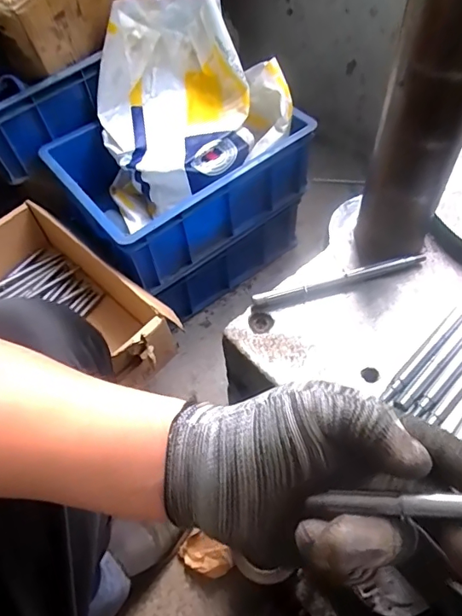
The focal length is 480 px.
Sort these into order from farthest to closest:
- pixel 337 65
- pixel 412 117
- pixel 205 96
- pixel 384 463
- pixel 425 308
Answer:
pixel 337 65 > pixel 205 96 > pixel 425 308 > pixel 412 117 > pixel 384 463

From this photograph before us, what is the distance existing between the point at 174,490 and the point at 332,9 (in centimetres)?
109.2

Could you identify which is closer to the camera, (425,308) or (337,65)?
(425,308)

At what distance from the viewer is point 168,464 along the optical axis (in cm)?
25.6

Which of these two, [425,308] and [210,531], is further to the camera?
[425,308]

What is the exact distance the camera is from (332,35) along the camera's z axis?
3.503ft

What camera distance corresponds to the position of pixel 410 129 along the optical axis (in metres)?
0.348

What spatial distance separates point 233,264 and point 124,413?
0.662 m

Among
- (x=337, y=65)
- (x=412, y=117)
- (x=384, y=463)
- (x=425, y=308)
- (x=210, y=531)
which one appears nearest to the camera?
(x=384, y=463)

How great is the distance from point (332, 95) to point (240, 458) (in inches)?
43.89

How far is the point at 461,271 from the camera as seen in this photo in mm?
437

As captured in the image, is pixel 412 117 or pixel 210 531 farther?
pixel 412 117

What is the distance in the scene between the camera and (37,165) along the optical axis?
867 millimetres

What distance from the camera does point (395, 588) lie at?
0.650m

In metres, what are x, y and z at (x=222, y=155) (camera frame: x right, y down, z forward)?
(-0.015, -0.257, 0.813)

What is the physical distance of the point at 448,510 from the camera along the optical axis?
22.3cm

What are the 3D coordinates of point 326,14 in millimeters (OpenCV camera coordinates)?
(208, -635, 1042)

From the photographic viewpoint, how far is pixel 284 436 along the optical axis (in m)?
0.230

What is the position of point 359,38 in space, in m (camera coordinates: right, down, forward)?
(0.278, -0.583, 1.043)

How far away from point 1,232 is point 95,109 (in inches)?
10.78

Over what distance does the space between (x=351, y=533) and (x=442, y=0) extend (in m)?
0.286

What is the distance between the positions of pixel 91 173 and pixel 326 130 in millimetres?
627

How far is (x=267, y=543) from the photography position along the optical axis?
245 mm
